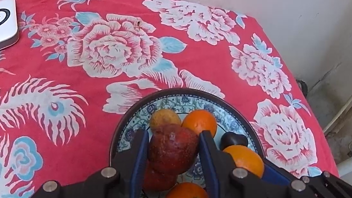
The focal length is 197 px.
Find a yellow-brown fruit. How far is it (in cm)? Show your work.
Position in the image: (164, 117)
Endpoints: (149, 122), (177, 115)
Span in pixels = sqrt((177 - 149)**2 + (122 - 115)**2) = 29 px
True span ~ 2.4 cm
Depth = focal length * true span / span in pixels = 197 * 2.4 / 29 = 16.3 cm
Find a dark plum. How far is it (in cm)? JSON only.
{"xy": [233, 140], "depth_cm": 16.8}
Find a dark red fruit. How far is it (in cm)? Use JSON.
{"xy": [174, 149], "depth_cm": 10.9}
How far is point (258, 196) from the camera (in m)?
0.061
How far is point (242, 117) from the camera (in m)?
0.198
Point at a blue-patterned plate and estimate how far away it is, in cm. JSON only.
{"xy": [123, 122], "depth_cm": 15.3}
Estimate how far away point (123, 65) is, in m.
0.208
